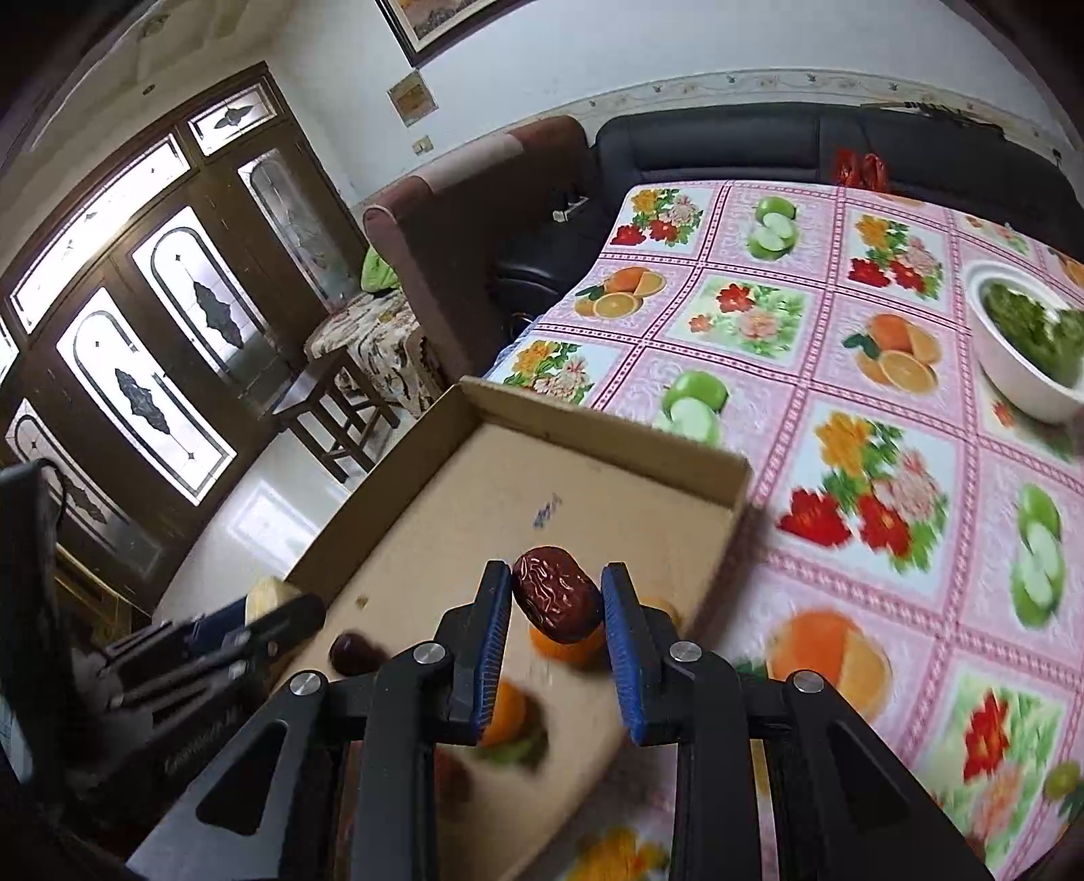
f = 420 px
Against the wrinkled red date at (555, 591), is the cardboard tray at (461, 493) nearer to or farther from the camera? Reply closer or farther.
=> farther
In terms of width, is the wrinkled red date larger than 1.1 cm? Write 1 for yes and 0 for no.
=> 1
